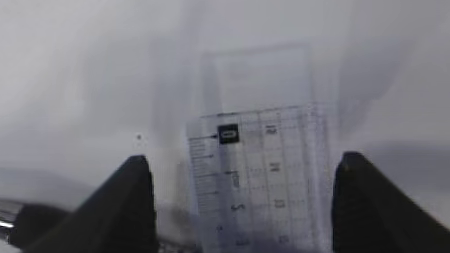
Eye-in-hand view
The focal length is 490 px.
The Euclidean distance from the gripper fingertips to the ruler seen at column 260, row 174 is 18 mm.
